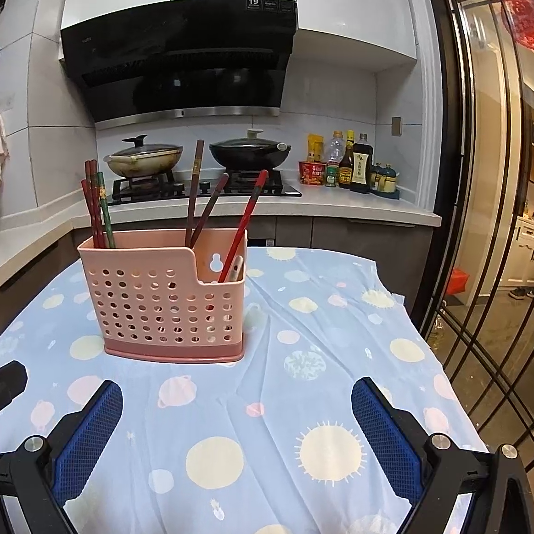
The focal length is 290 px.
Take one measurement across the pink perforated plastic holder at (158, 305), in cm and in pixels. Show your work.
True span ≈ 15.9 cm
Edge pixels: (162, 229), (162, 361)
Span in the image = 361 − 229 = 132 px
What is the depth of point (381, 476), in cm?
20.0
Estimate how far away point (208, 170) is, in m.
1.279
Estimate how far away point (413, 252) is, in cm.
92.7
